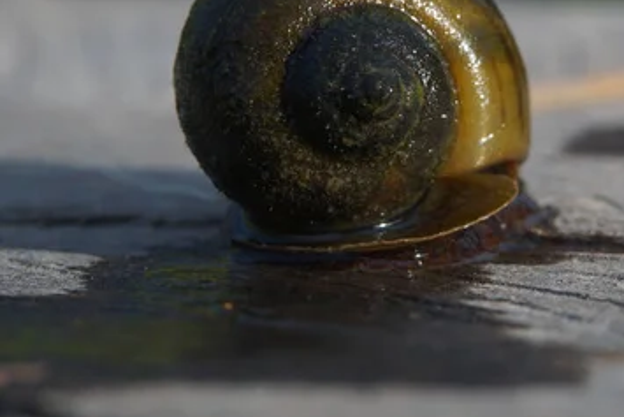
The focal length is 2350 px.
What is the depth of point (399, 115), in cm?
25.7
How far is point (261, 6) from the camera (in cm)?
25.6
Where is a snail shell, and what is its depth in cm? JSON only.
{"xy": [350, 87], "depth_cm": 25.4}
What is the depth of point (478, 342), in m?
0.221
